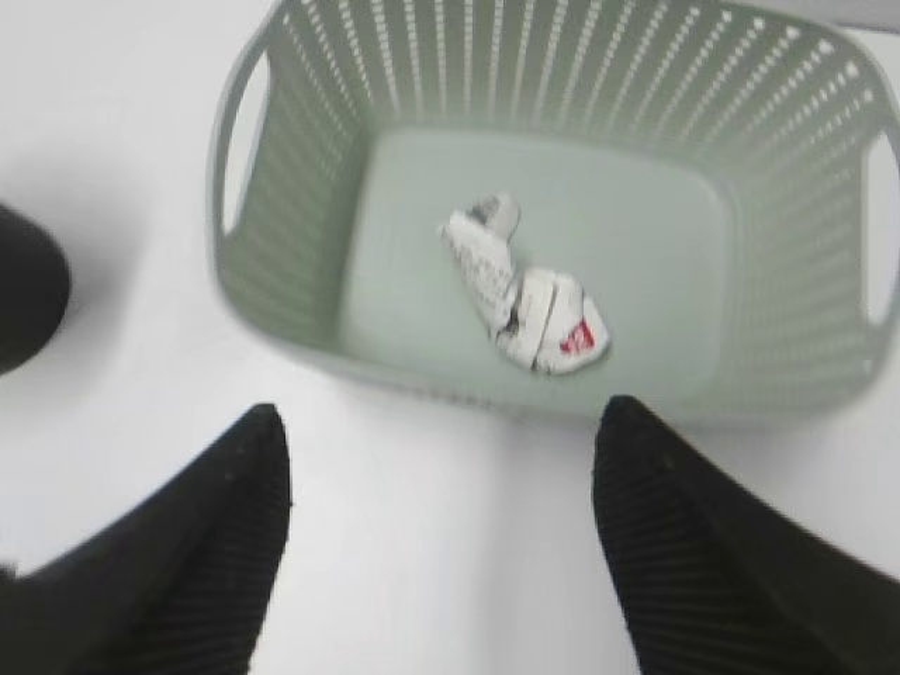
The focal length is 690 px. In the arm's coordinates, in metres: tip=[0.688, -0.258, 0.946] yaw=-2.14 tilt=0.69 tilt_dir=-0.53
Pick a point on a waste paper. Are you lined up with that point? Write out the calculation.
Waste paper: pixel (523, 291)
Where the gripper would land if lowered vertically: (453, 480)
Gap right in the picture ~ 0.029 m
Gap up in the picture ~ 0.071 m
Picture right, in the arm's axes = (cos(yaw), sin(yaw)) = (cos(-2.14), sin(-2.14)) = (-0.539, -0.842)
Picture up, in the arm's axes = (-sin(yaw), cos(yaw)) = (0.842, -0.539)
Move = gap right * picture right + gap up * picture up = 0.029 * (-0.539, -0.842) + 0.071 * (0.842, -0.539) = (0.044, -0.063) m
Target = tip + move = (0.688, -0.258) + (0.044, -0.063) = (0.732, -0.321) m
Distance to move = sqrt(0.044**2 + (-0.063)**2) = 0.077 m
Lined up (within 0.02 m)? 0.077 >= 0.02, so no
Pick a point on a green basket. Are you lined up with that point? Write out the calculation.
Green basket: pixel (283, 281)
Where the gripper would land if lowered vertically: (453, 480)
Gap right in the picture ~ -0.058 m
Gap up in the picture ~ 0.067 m
Picture right, in the arm's axes = (cos(yaw), sin(yaw)) = (cos(-2.14), sin(-2.14)) = (-0.539, -0.842)
Picture up, in the arm's axes = (-sin(yaw), cos(yaw)) = (0.842, -0.539)
Move = gap right * picture right + gap up * picture up = -0.058 * (-0.539, -0.842) + 0.067 * (0.842, -0.539) = (0.088, 0.013) m
Target = tip + move = (0.688, -0.258) + (0.088, 0.013) = (0.776, -0.245) m
Distance to move = sqrt(0.088**2 + 0.013**2) = 0.089 m
Lined up (within 0.02 m)? 0.089 >= 0.02, so no
